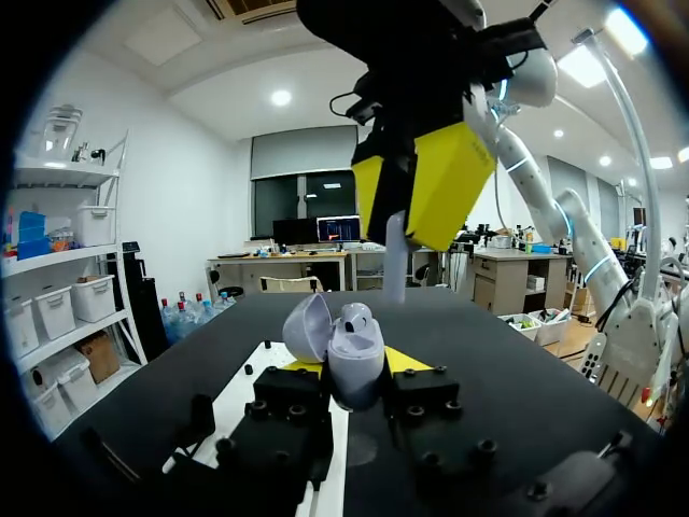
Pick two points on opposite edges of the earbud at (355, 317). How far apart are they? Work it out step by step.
Real size ≈ 1.4 cm
Edges: (341, 317), (371, 317)
Size in pixels = 371 − 341 = 30 px
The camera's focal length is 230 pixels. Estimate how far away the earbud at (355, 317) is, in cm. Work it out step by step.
Depth = focal length × real size / size in pixels = 230 × 1.4 / 30 = 10.7 cm
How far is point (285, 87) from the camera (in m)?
1.731
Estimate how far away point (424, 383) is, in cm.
7.0
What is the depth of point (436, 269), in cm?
258.2
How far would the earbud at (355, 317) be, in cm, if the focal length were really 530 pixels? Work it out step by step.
Depth = focal length × real size / size in pixels = 530 × 1.4 / 30 = 24.7 cm
